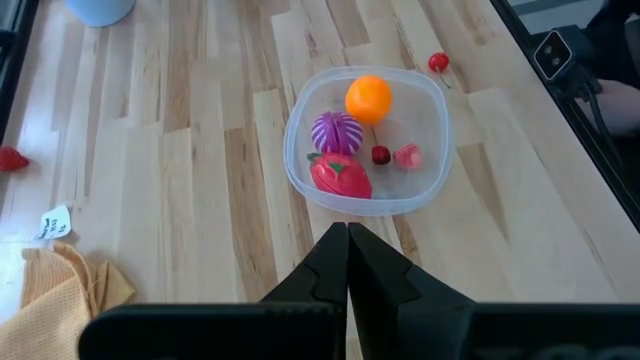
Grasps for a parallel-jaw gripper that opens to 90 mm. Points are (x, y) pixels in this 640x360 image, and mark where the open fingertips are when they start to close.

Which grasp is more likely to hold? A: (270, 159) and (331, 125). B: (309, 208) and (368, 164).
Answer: B

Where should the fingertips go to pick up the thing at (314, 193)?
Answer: [[304, 173], [369, 137]]

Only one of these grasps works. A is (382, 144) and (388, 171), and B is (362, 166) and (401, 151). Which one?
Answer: A

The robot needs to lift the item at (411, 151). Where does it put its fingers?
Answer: [[409, 135], [412, 186]]

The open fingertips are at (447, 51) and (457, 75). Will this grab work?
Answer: No

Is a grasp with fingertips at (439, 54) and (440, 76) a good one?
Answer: Yes

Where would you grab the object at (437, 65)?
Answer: [[431, 52], [444, 78]]

